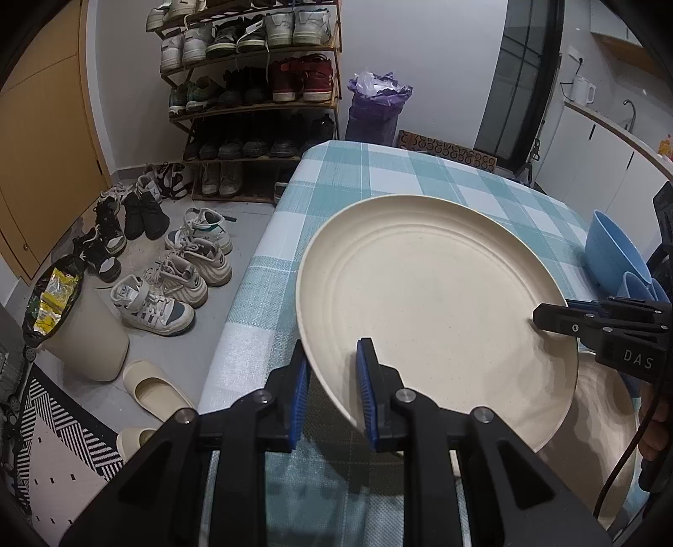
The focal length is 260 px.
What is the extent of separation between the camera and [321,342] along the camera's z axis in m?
0.123

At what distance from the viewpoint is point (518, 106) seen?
1164mm

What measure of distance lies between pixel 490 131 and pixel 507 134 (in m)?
0.153

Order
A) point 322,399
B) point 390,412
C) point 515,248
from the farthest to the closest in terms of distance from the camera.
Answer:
point 515,248 → point 322,399 → point 390,412

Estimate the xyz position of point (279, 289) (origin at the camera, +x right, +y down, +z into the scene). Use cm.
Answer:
(-4.6, 0.8, 21.0)

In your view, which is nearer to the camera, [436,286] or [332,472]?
[332,472]

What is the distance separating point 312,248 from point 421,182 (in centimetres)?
29.4

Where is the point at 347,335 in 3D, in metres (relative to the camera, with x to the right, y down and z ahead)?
(0.007, 0.030, 0.134)

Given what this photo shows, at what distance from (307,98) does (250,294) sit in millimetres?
777

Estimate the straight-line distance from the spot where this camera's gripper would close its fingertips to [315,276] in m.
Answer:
0.040

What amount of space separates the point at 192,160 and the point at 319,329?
1092 mm

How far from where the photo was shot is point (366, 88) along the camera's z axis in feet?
2.025

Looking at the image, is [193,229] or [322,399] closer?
[322,399]

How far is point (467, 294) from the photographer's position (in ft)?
0.531

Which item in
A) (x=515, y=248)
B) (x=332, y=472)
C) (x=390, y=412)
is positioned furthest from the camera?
(x=515, y=248)

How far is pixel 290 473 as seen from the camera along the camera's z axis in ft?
0.396

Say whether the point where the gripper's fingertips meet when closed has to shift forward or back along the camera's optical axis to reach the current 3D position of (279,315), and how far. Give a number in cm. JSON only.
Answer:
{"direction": "forward", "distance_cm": 6.3}

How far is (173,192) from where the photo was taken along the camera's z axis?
1014 millimetres

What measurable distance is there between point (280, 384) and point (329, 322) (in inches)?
2.11

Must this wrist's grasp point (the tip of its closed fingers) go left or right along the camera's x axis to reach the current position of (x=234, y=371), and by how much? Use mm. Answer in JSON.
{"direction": "left", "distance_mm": 69}

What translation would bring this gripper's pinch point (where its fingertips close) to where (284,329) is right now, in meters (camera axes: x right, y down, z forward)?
(-0.037, 0.002, 0.056)

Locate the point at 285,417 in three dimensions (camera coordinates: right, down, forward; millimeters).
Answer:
(-15, 42, 70)

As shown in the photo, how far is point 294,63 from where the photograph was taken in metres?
0.596

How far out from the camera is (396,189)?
0.336 metres

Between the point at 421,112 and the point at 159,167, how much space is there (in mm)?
1276

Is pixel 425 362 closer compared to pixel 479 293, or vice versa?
pixel 425 362

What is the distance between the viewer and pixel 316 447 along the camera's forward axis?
0.133m
